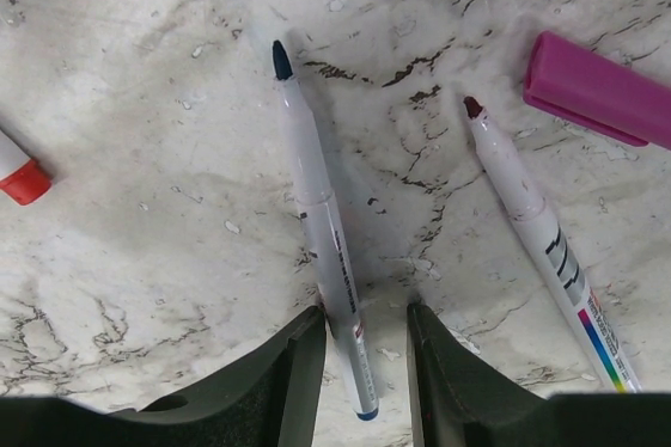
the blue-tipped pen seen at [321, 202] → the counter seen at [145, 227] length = 5 cm.
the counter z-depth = 13 cm.
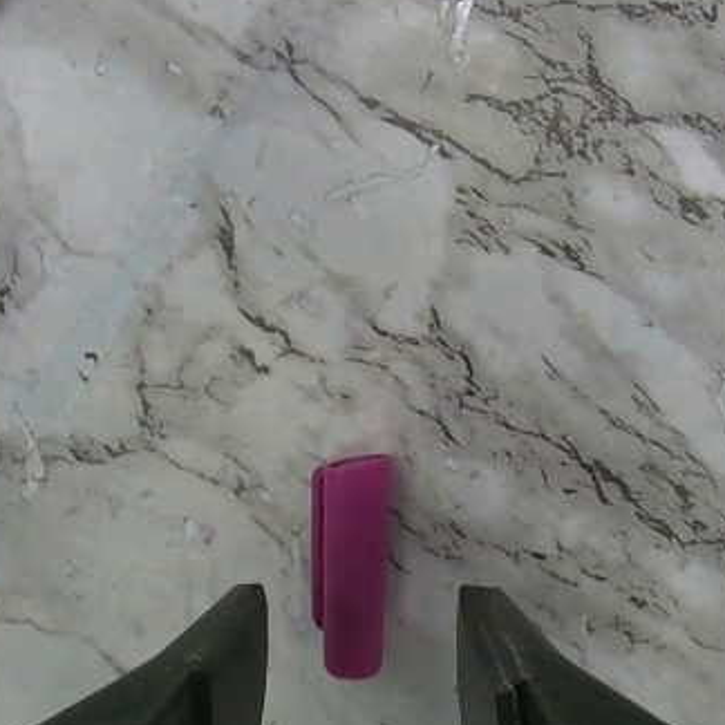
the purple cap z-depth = 15 cm.
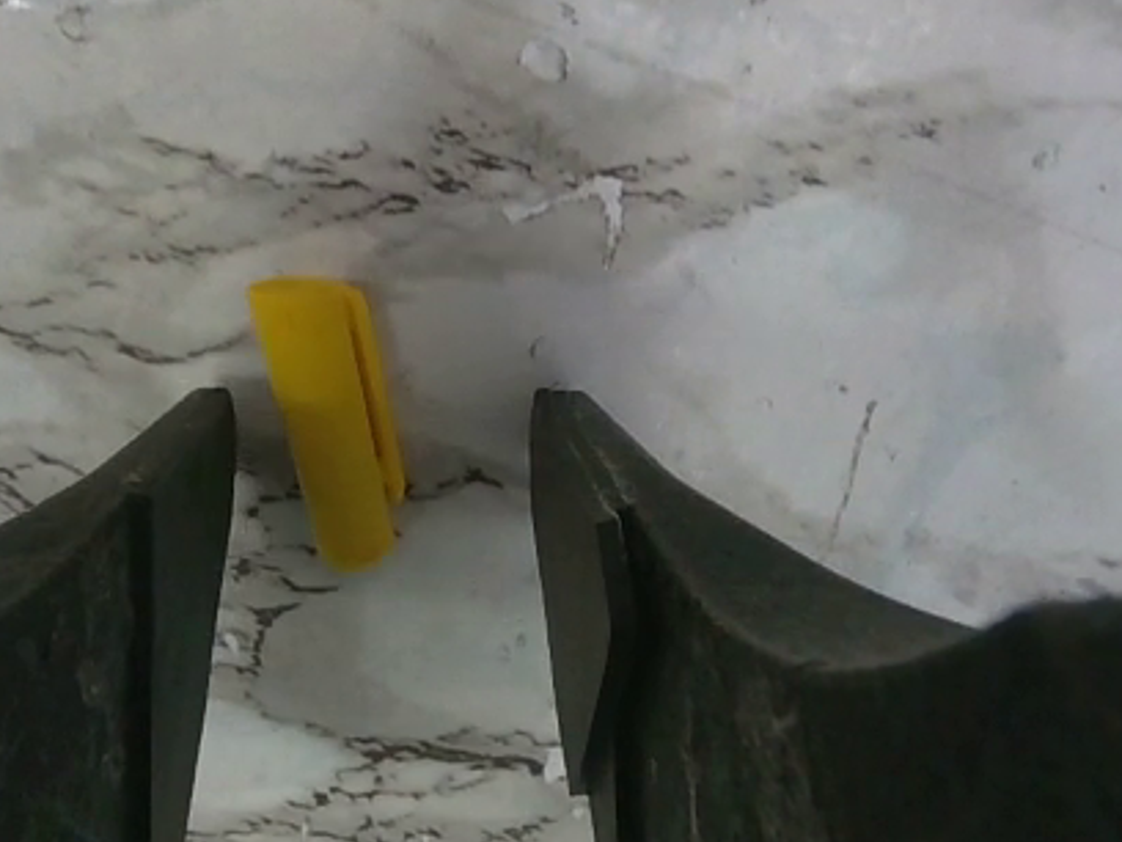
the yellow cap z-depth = 15 cm.
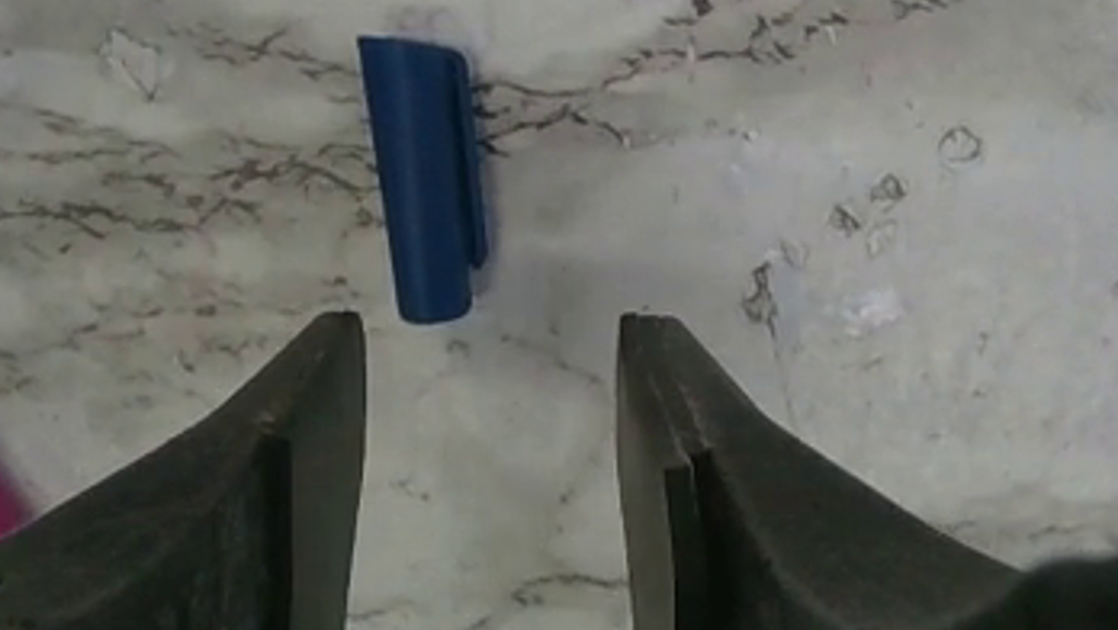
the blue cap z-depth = 18 cm.
